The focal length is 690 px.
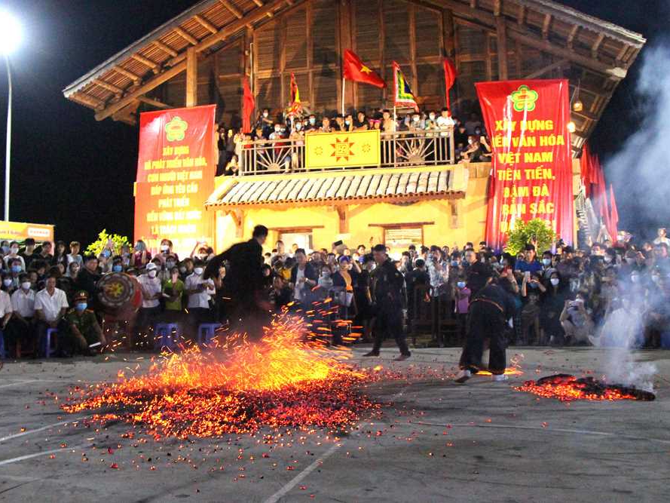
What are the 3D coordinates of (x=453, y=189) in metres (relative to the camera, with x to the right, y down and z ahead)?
(3.15, -1.64, 18.38)

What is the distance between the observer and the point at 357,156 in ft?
66.2

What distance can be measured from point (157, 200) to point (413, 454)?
17453 mm

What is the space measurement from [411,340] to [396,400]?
7.01 meters

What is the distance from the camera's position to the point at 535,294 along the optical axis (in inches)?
522

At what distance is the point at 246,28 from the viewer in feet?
74.7

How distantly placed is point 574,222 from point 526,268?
257 inches

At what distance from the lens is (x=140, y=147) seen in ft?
71.0

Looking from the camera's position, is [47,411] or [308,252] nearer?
[47,411]

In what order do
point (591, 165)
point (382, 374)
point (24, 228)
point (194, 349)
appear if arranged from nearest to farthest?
point (382, 374) → point (194, 349) → point (24, 228) → point (591, 165)

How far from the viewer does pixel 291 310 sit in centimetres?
1357

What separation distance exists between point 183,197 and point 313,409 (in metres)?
15.4

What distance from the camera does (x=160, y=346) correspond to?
1353 centimetres

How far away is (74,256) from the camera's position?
14.7 meters

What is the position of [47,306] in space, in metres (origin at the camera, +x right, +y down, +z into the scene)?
(-5.29, 1.01, 12.72)

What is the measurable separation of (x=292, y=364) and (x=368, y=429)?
3.44 meters

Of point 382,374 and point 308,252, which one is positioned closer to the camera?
point 382,374

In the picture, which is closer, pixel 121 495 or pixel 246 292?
pixel 121 495

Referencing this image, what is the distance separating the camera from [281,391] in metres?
7.60

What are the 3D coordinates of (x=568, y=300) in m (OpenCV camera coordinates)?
(4.41, 0.92, 13.02)

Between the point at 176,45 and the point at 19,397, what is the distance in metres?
17.0

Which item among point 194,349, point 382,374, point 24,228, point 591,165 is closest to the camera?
point 382,374

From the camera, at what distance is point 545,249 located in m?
17.0
